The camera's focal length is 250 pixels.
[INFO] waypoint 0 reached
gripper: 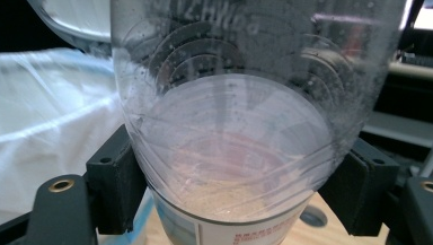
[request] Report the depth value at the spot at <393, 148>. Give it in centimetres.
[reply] 179
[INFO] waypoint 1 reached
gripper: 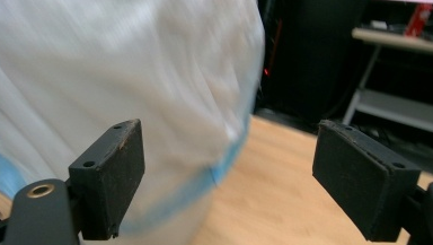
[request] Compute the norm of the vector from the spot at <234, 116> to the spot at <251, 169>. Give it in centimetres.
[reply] 20
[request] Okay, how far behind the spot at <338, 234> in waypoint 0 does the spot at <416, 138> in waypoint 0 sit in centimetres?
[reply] 107
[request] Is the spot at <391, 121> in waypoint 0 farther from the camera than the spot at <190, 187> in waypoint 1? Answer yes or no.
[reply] yes
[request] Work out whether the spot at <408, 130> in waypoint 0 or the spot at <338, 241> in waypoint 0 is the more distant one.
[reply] spot at <408, 130> in waypoint 0
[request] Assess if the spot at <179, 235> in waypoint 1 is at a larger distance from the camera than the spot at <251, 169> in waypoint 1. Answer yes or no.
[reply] no
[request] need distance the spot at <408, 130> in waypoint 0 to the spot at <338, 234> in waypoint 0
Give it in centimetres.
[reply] 147
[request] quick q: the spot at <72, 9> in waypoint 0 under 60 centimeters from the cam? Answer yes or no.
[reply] yes
